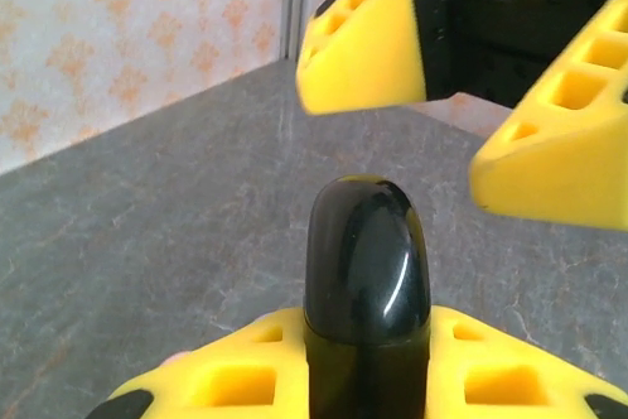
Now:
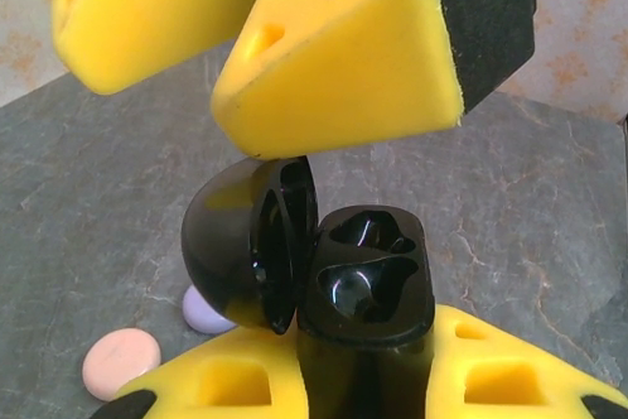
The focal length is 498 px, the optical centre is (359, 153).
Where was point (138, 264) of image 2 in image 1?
[207, 292]
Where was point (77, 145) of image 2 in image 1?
[166, 174]
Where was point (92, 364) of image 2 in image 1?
hidden
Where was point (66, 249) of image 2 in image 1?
[146, 268]
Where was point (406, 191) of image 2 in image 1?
[465, 258]
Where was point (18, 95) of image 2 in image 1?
[120, 122]
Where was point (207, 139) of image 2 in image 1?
[281, 183]
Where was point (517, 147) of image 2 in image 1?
[580, 229]
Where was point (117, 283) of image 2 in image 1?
[188, 307]
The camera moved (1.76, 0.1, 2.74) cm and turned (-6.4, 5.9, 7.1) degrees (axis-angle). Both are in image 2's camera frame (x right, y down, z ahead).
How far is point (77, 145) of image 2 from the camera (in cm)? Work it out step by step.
In image 1: (166, 174)
Lens distortion: small
Corrected for the turn = (166, 174) rotated by (6.4, -5.9, -7.1) degrees = (106, 146)
Parallax in x = 106 - 77 = 29 px
Pixels from centre = 106 - 359 = -253 px
Depth = (focal length * move right - pixels from centre * move ahead) / parallax = (498 * 1.76 - (-253) * 2.74) / 29 = (876.48 - (-693.22)) / 29 = 1569.7 / 29 = 54.1 cm
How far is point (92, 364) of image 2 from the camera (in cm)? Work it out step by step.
In image 1: hidden, so can't triangulate
Depth by eye ≈ 33.3 cm
